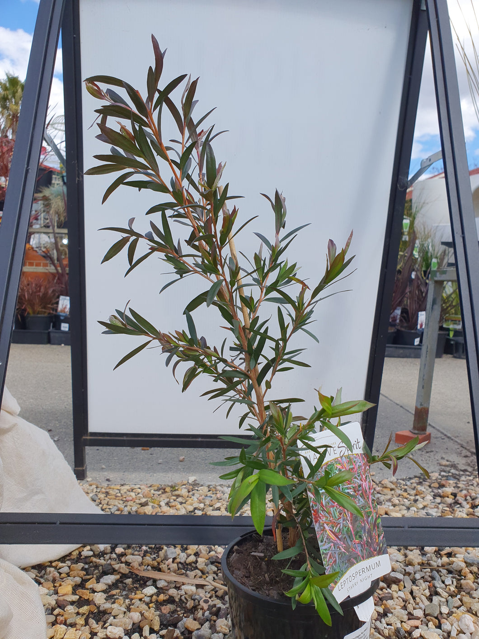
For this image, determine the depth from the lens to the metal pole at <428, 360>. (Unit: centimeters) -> 165.7 centimeters
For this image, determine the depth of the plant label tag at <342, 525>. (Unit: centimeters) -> 72.4 centimeters
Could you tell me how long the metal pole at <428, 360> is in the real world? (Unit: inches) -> 15.3 inches
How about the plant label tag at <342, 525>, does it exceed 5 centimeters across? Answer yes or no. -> yes
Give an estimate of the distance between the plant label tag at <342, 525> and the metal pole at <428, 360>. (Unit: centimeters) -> 100.1 centimeters
